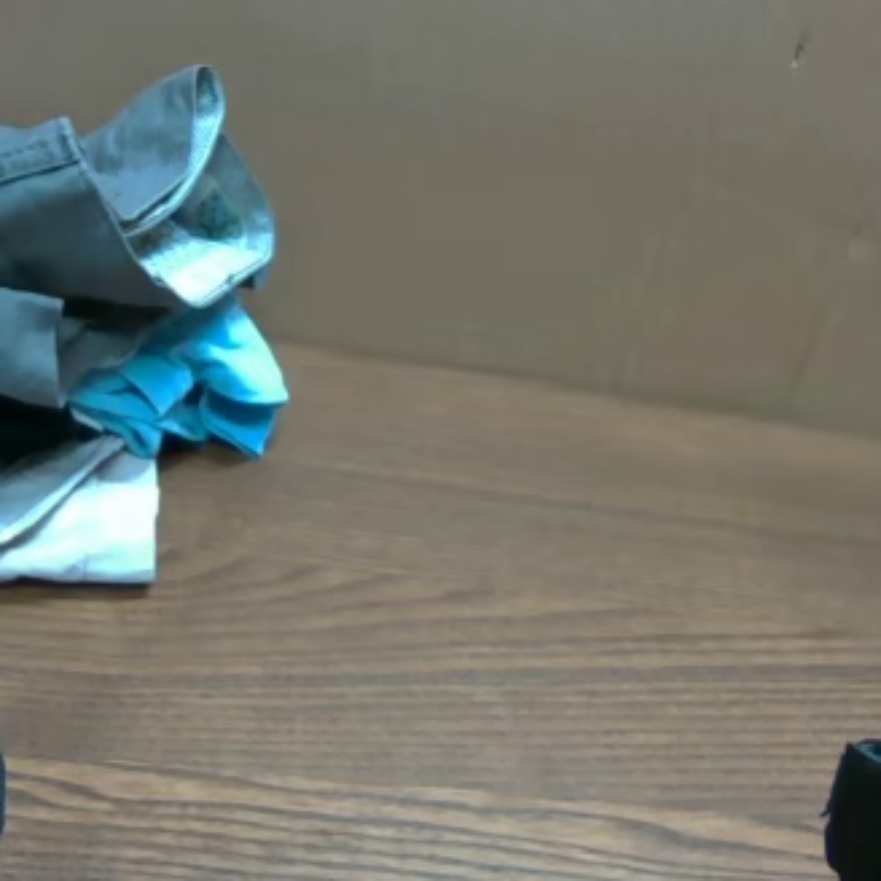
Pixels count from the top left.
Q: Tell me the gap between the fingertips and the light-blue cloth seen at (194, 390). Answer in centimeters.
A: Roughly 37.1 centimetres
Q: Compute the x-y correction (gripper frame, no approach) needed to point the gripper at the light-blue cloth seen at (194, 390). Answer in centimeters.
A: 11.5 centimetres left, 8.9 centimetres down
